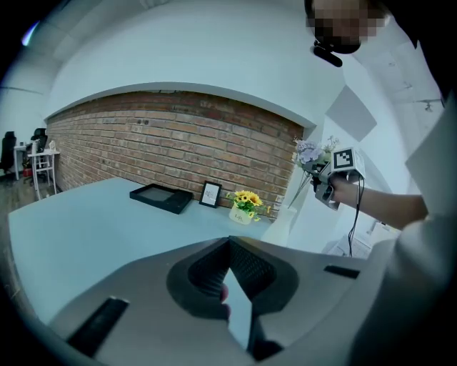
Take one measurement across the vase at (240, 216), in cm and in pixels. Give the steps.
True size ≈ 12.0 cm
Edges: (231, 210), (249, 223)
Size in the image = √((249 - 231)² + (223 - 210)²) = 22 px
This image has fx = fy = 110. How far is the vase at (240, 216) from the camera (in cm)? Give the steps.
Distance = focal length × true size / size in the image = 110 × 12.0 / 22 = 60.0 cm
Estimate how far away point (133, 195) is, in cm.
47.1
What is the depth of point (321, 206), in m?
0.525
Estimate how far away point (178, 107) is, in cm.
58.4
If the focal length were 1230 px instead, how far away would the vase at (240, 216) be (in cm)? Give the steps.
Distance = focal length × true size / size in the image = 1230 × 12.0 / 22 = 670.9 cm
